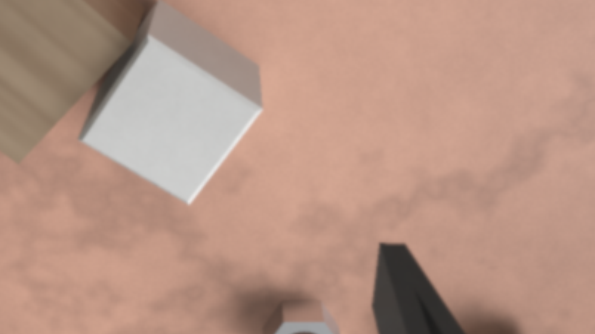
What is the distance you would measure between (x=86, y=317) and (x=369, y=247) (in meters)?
0.083

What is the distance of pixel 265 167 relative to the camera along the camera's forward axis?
0.201 meters

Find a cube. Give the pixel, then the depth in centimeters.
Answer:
[173,104], 16.0 centimeters

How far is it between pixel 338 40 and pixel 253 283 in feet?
0.241

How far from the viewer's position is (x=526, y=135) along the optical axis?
0.662 ft

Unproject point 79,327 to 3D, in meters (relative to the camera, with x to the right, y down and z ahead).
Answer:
(-0.063, 0.046, 0.220)

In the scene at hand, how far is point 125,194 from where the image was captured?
20.1cm

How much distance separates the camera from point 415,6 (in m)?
0.184

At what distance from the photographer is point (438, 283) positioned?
22.2cm

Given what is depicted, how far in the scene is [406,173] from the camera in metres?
0.205

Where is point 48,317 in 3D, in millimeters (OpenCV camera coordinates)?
(-71, 43, 218)

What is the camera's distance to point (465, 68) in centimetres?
19.2

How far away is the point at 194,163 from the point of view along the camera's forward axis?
16.7cm
